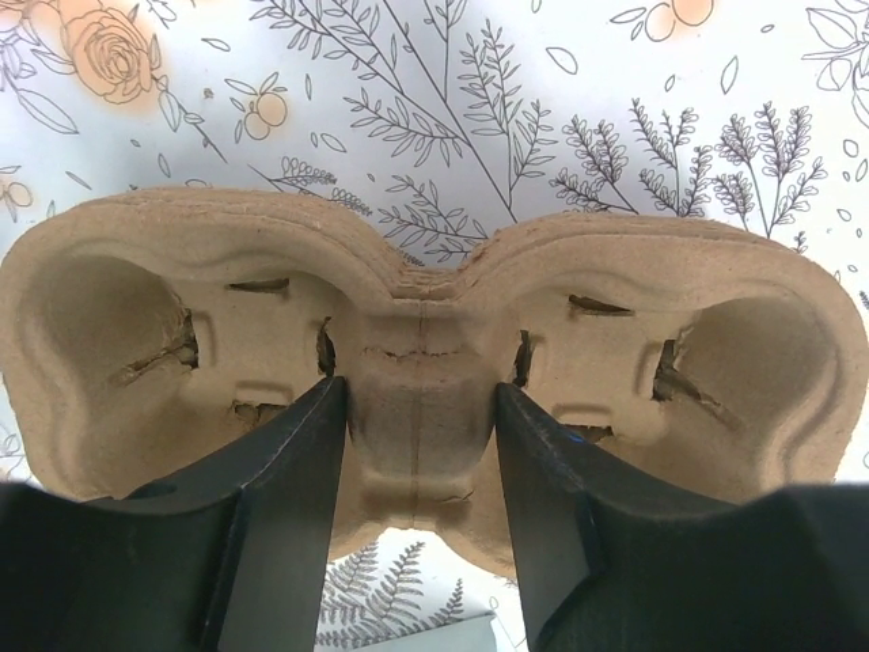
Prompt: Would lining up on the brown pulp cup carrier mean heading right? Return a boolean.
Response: false

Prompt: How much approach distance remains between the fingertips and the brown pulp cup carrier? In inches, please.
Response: It's 0.9 inches.

